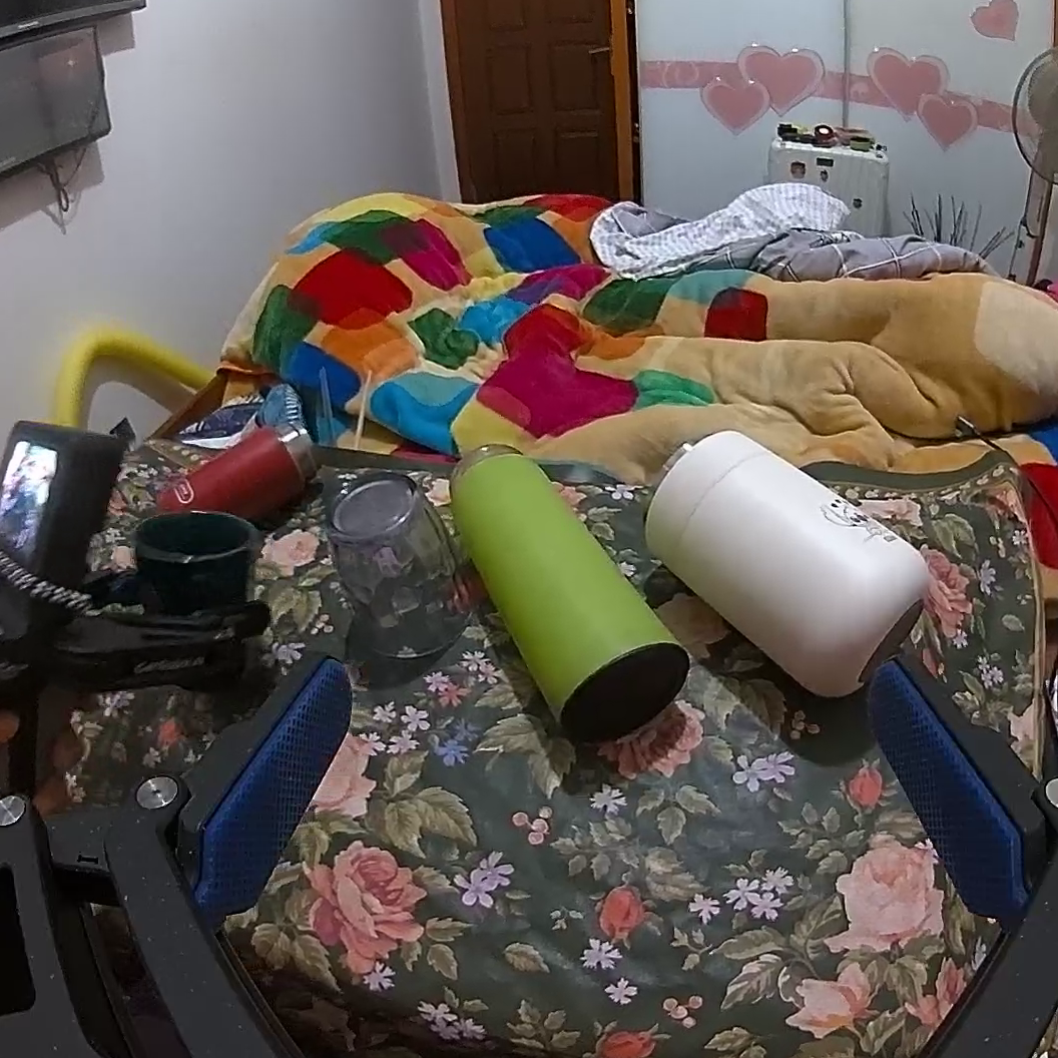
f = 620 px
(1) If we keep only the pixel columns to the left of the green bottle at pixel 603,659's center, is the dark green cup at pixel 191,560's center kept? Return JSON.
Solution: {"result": "yes"}
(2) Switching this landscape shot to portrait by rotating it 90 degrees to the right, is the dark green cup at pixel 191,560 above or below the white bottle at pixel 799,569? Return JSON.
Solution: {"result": "above"}
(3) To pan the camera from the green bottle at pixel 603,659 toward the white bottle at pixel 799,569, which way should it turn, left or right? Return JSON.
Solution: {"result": "right"}
